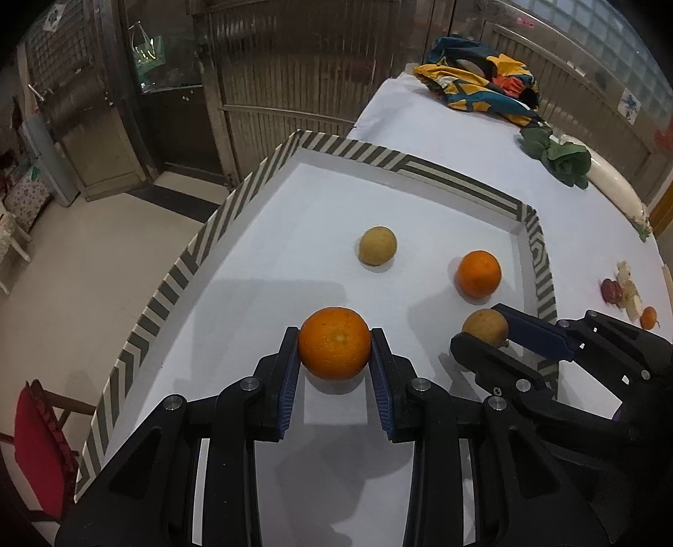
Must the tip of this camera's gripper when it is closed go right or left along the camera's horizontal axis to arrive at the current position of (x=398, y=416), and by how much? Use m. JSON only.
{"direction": "right", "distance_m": 0.020}

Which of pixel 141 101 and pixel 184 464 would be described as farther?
pixel 141 101

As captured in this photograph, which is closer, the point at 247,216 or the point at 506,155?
the point at 247,216

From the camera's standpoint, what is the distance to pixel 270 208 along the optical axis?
196mm

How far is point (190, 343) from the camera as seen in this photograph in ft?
0.447

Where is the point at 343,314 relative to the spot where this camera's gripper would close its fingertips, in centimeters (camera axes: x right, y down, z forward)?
(0.4, -1.8, -1.9)

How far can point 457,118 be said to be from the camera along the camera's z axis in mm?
336

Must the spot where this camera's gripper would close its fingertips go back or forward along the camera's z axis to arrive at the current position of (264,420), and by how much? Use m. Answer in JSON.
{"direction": "back", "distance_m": 0.063}

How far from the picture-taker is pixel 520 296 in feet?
0.537

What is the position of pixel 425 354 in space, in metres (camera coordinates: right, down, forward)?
(0.054, 0.047, 0.142)

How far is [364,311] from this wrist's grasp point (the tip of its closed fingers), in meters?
0.034

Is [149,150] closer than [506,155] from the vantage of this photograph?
No

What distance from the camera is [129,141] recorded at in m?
1.065

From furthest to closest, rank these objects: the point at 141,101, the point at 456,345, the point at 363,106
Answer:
the point at 141,101
the point at 363,106
the point at 456,345

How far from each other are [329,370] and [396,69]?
0.730 m

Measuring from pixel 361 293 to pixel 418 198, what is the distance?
0.108 m

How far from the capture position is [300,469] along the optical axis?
10.6 centimetres

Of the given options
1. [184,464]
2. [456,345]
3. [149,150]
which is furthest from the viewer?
[149,150]

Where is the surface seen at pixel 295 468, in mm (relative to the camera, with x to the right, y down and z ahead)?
(-20, 100, 106)

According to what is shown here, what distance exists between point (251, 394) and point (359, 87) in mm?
785

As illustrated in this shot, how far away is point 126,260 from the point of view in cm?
107.7

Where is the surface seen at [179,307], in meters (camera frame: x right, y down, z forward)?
(-0.092, 0.020, 0.135)

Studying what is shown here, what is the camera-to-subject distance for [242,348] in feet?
0.454

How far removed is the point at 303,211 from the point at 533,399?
0.619 ft

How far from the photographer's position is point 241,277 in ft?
0.533

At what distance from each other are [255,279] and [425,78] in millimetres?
460

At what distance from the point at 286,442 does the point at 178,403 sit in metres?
0.071
